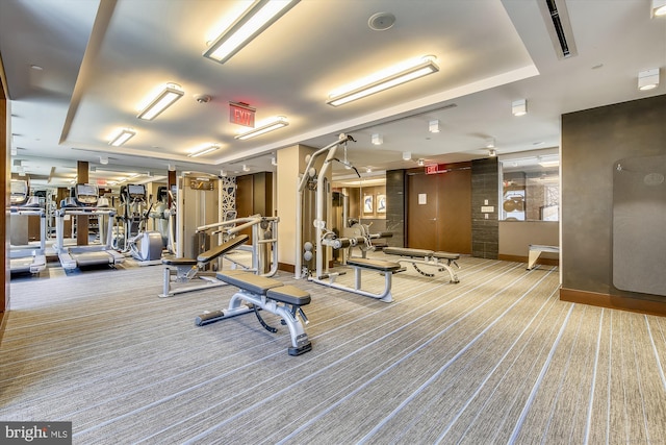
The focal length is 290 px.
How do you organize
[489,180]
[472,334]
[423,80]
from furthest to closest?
[489,180], [423,80], [472,334]

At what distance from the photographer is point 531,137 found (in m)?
5.65

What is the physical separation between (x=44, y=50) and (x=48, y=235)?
43.4 feet

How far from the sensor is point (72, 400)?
1769 mm

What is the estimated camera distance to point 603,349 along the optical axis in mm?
2516

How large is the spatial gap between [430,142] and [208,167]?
6652 mm

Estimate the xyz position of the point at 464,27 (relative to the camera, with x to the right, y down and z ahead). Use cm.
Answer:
(113, -167, 249)

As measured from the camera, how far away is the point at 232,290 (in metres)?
4.42

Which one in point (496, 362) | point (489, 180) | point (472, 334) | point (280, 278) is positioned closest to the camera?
point (496, 362)

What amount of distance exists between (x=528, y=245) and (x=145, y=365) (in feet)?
26.3

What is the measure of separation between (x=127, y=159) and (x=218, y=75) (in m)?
6.15

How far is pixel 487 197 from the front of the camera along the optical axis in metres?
7.74

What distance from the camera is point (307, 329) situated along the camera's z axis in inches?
115

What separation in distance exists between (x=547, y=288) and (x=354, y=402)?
443 cm

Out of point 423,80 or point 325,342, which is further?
point 423,80

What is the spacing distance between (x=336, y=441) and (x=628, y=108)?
16.2 feet

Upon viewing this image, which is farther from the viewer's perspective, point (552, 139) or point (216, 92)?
point (552, 139)

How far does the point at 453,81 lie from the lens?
3.50m

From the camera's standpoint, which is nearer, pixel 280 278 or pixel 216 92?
pixel 216 92

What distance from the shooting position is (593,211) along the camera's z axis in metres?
3.84

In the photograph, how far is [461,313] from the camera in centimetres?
344

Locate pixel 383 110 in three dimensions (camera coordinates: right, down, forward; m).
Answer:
(0.77, -1.71, 4.45)

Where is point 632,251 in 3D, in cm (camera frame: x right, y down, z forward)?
(358, 35, 347)
